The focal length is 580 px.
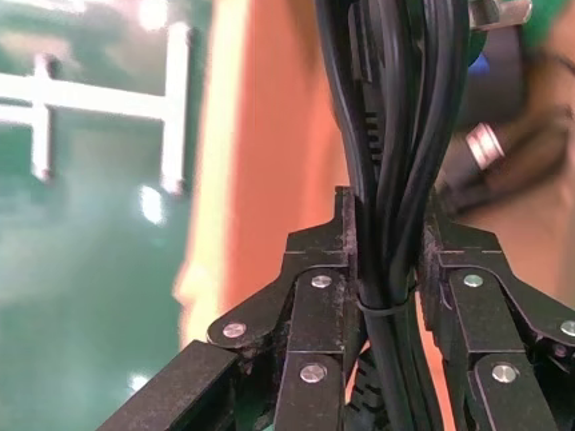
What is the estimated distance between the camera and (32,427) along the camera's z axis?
0.656 m

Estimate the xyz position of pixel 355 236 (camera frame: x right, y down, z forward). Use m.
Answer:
(0.016, 0.005, 0.137)

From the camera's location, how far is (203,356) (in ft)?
0.341

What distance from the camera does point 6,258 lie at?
0.681 meters

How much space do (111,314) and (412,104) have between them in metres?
0.452

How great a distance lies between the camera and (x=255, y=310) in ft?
0.379

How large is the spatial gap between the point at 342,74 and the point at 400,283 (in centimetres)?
5.5

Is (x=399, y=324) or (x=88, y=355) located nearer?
(x=399, y=324)

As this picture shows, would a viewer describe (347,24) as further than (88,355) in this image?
No

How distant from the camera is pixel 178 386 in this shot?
98mm

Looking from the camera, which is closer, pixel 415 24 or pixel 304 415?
pixel 304 415

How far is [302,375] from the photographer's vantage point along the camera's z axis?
3.77 inches

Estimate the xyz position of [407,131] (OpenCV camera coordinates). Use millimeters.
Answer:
(28, -19, 132)

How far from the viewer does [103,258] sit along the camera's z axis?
53.4cm

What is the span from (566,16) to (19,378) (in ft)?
2.141

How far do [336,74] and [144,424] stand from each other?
0.092 meters

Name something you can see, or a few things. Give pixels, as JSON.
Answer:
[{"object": "power cord", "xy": [391, 62]}, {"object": "box", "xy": [252, 142]}, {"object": "mouse", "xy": [506, 76]}]

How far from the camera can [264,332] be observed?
4.28 inches
